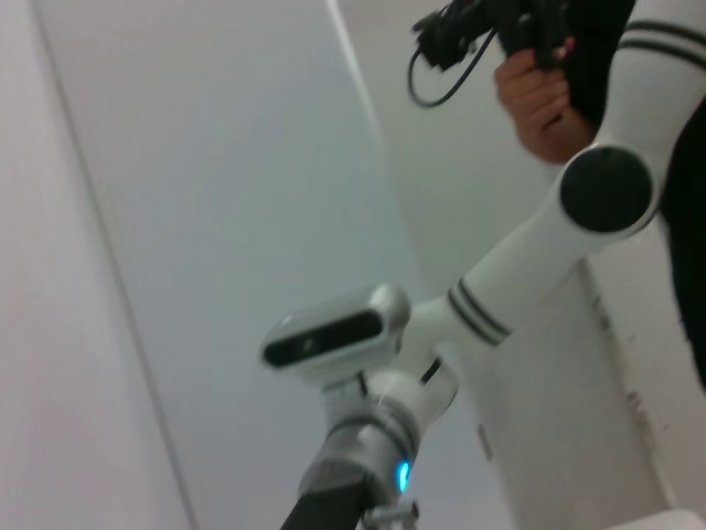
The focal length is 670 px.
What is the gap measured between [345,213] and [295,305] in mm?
134

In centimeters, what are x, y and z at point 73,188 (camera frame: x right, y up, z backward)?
(-34.8, 10.2, -86.6)

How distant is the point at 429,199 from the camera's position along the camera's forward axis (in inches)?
79.18

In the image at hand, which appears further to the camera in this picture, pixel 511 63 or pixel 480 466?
pixel 480 466

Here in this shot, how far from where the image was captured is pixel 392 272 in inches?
33.25

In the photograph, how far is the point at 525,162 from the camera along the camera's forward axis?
78.80 inches

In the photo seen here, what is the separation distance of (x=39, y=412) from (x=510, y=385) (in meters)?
1.49

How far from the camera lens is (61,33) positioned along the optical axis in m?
0.94

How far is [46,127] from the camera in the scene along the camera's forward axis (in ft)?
2.81

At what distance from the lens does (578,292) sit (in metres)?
1.94

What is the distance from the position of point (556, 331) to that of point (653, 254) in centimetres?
33.2

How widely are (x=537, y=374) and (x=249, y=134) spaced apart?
132.1cm

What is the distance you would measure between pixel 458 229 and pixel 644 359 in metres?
0.62

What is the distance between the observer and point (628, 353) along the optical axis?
1851 mm

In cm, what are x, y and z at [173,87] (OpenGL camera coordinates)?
(-23.1, 24.3, -91.2)

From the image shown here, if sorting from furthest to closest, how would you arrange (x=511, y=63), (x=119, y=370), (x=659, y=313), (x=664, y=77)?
1. (x=659, y=313)
2. (x=119, y=370)
3. (x=511, y=63)
4. (x=664, y=77)

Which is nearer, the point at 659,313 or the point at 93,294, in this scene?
the point at 93,294

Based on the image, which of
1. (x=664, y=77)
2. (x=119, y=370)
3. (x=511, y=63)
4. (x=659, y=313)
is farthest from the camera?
(x=659, y=313)

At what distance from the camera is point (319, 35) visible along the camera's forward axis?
888 mm

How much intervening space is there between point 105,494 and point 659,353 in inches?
60.95

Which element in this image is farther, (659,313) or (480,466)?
(659,313)

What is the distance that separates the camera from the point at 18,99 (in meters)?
0.82

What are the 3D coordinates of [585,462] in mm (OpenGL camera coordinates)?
(665, -539, -1882)
